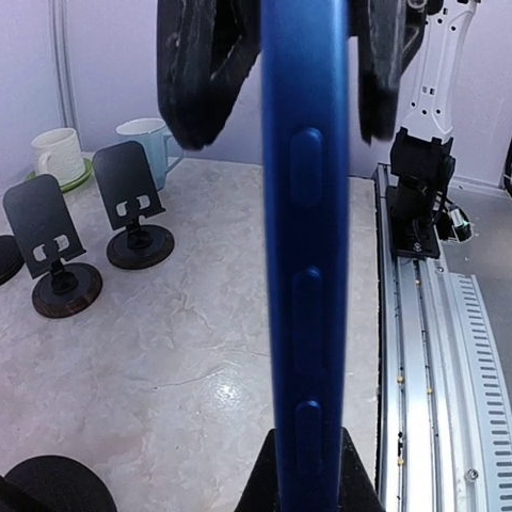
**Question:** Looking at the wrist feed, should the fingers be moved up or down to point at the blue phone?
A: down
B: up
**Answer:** B: up

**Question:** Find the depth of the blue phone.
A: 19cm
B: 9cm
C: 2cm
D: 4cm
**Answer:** D: 4cm

